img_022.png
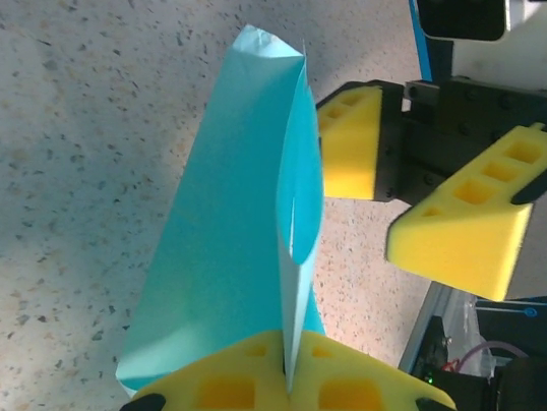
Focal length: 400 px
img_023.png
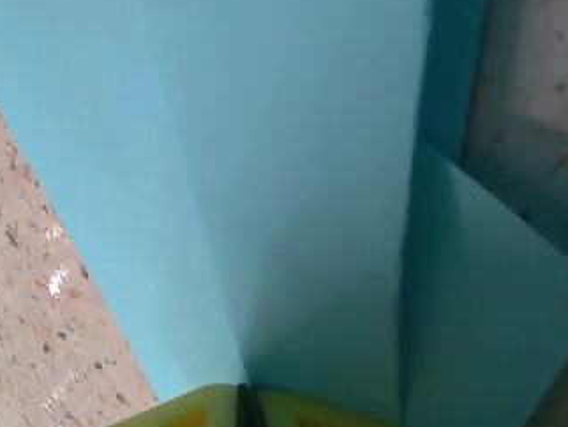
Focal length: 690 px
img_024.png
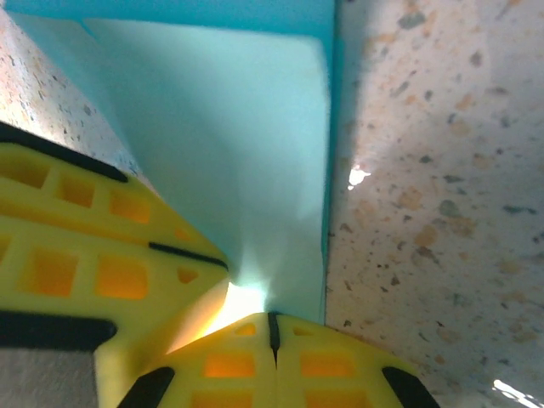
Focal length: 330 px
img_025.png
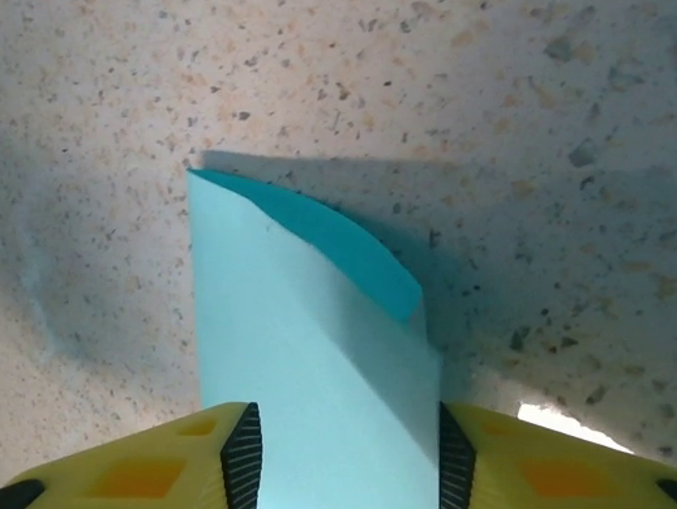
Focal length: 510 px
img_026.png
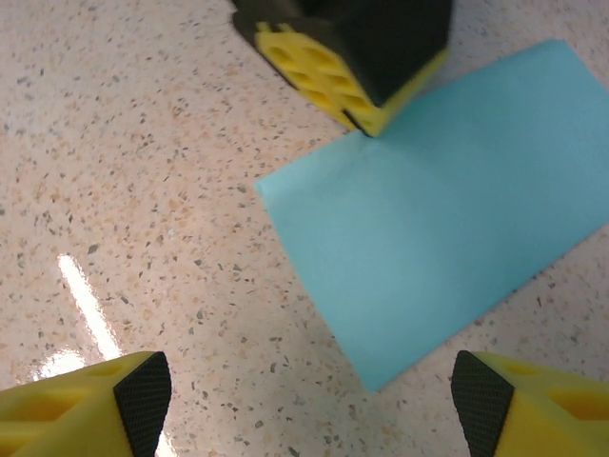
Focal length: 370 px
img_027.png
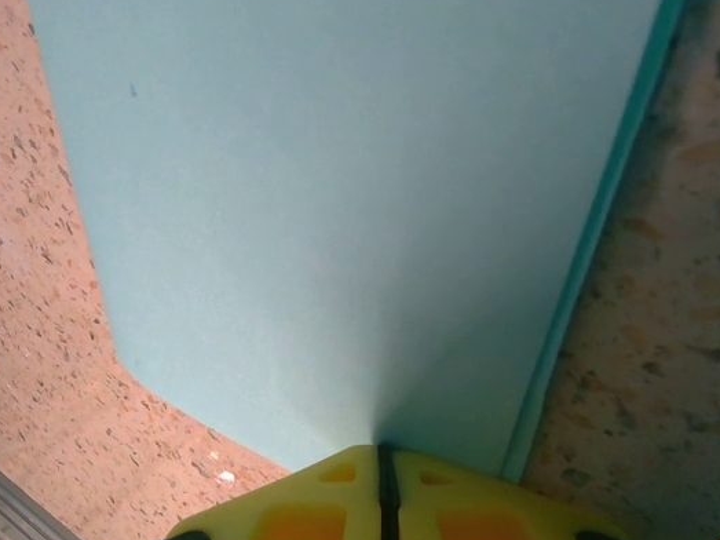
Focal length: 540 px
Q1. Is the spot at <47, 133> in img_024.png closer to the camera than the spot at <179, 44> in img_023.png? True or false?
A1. False

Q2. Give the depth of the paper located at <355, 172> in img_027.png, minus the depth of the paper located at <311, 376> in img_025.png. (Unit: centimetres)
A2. -6.6 cm

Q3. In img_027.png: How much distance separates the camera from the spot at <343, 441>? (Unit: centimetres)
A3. 9.8 cm

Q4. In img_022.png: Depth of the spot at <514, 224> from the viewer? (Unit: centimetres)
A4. 10.8 cm

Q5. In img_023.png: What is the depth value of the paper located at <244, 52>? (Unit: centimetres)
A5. 7.3 cm

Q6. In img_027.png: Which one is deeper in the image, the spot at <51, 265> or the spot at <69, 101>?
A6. The spot at <51, 265>

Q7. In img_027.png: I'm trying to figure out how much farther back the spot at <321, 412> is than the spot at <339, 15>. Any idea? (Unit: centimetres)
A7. 3.7 cm

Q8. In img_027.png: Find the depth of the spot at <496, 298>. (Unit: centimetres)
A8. 6.6 cm

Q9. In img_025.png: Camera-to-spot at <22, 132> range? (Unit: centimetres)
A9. 20.0 cm

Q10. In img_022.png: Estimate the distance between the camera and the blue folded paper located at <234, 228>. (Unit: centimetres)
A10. 12.5 cm

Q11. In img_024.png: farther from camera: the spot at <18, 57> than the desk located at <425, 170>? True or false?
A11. True

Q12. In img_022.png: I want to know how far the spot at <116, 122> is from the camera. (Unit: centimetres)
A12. 15.3 cm

